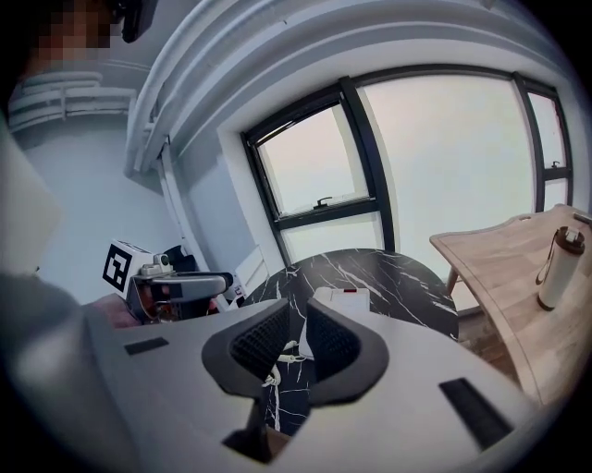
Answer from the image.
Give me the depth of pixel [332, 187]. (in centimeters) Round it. 101
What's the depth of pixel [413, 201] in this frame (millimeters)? 795
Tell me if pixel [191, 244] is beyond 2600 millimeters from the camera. no
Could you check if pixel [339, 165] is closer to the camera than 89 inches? yes
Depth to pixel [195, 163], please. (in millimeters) 1029
